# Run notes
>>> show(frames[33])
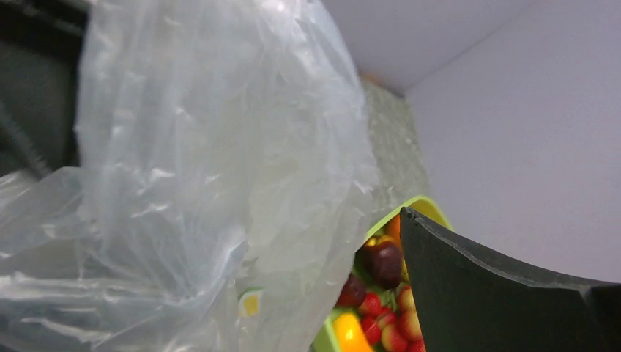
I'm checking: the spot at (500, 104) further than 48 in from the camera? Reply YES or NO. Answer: NO
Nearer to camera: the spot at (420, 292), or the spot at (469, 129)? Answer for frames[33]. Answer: spot at (420, 292)
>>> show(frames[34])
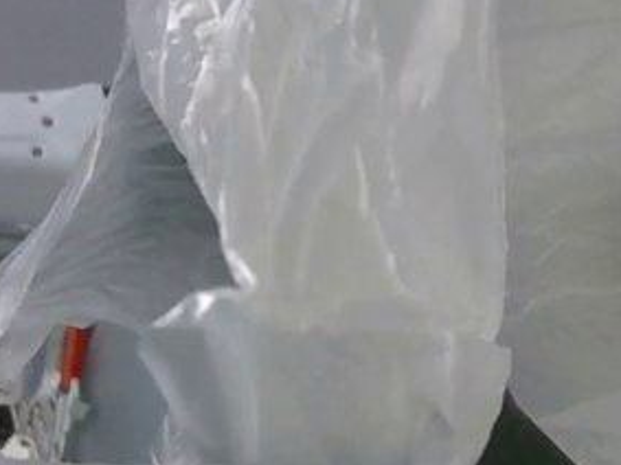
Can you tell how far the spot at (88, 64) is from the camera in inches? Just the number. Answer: 32.7
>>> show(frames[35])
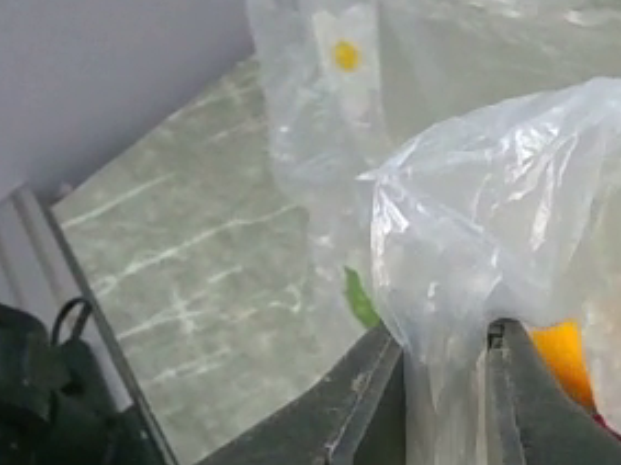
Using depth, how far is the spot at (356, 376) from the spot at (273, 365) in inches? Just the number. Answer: 21.0
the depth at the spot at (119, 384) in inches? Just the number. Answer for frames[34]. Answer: 35.7
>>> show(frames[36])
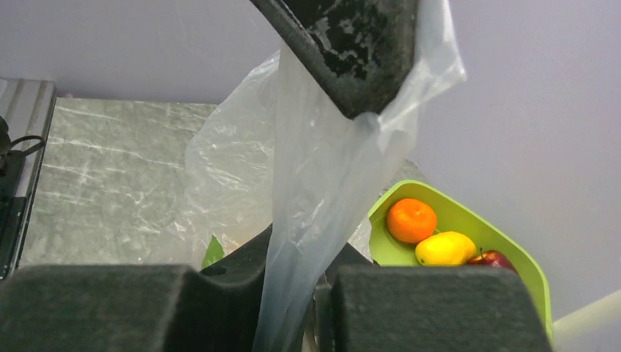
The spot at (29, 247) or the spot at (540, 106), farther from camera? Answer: spot at (540, 106)
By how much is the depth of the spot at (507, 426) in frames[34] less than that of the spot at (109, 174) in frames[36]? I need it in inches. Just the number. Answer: 15.0
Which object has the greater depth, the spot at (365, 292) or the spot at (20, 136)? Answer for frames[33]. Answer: spot at (365, 292)
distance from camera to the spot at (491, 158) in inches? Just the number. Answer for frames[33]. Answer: 26.3
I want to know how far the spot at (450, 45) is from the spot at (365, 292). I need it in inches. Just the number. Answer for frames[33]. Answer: 24.0
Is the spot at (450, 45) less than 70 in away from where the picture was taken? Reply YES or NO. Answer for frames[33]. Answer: YES
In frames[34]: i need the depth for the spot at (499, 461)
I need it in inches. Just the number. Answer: 3.4
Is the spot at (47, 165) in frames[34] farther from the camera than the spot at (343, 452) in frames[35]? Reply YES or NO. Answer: YES
